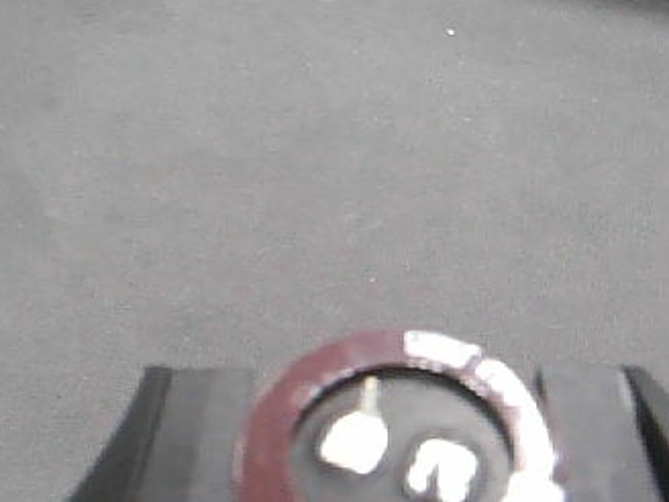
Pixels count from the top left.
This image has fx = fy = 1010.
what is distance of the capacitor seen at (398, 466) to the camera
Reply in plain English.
The capacitor seen at (398, 466) is at a depth of 9.3 centimetres.
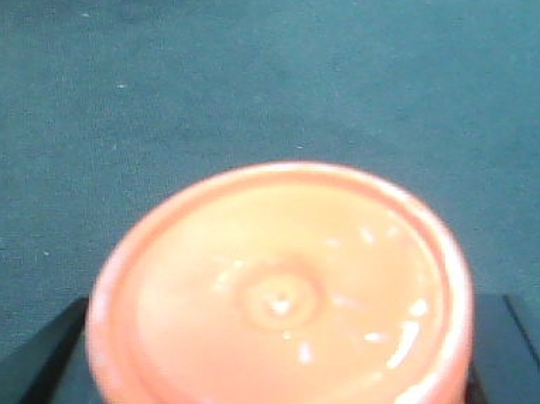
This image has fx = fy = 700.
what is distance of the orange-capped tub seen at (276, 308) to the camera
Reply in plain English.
The orange-capped tub seen at (276, 308) is at a depth of 8.7 centimetres.
